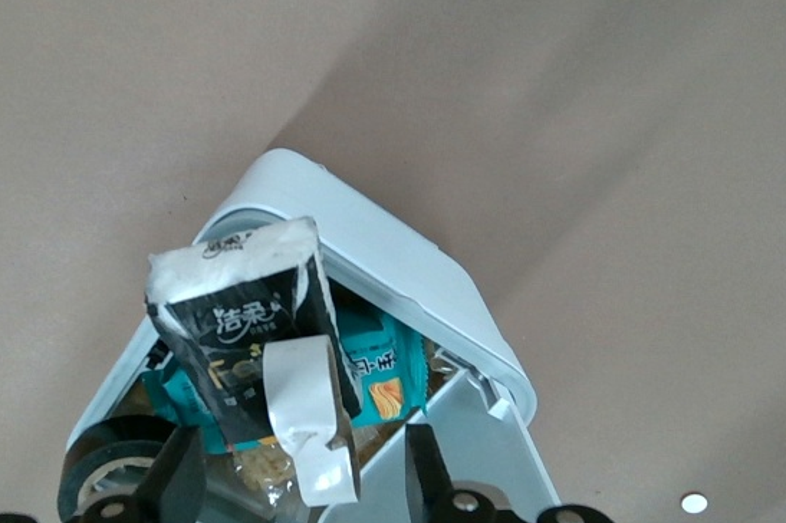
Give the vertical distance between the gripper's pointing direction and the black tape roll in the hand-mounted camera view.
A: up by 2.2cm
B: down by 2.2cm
B
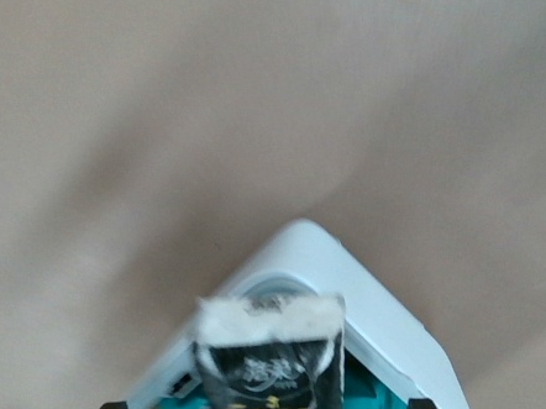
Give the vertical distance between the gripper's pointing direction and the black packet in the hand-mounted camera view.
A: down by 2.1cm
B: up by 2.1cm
B
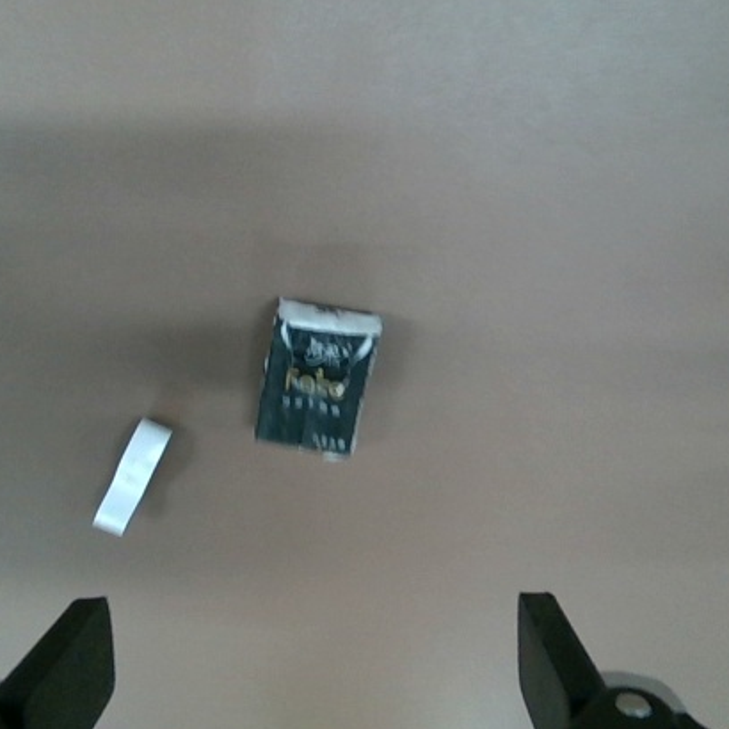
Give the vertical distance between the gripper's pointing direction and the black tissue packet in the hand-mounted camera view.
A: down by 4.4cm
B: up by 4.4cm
B
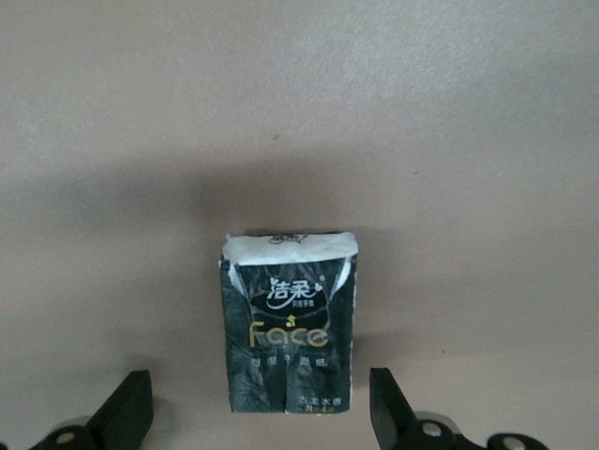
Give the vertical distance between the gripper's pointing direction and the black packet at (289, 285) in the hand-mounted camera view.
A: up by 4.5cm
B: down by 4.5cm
A
